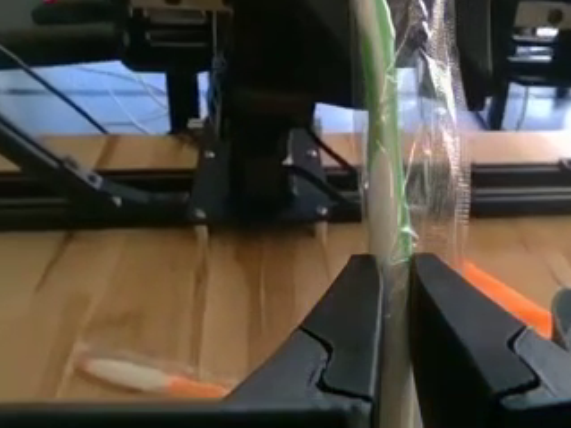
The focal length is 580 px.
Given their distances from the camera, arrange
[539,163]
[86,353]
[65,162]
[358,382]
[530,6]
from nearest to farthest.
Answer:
[358,382], [530,6], [86,353], [65,162], [539,163]

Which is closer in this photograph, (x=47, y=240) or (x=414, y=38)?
(x=414, y=38)

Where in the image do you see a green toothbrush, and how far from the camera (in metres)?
(378, 122), 0.111 metres

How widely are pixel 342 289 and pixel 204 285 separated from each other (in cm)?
39.4

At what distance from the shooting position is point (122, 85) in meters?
2.743

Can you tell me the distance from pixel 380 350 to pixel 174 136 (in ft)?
2.078

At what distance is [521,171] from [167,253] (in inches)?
14.51

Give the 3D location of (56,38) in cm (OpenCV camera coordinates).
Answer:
(-31.3, -24.2, 81.3)

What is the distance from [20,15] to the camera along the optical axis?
2.719 feet

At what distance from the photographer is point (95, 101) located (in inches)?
101.47

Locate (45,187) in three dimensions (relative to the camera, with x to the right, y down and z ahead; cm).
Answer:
(-21.9, -2.6, 55.6)

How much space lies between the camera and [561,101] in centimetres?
294.2

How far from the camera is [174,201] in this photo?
21.07 inches

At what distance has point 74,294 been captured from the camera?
0.464m

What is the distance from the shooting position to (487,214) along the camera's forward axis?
0.550 m

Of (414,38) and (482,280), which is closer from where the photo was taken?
(414,38)

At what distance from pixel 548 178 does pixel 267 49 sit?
1.580ft

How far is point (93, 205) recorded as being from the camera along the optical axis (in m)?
0.524
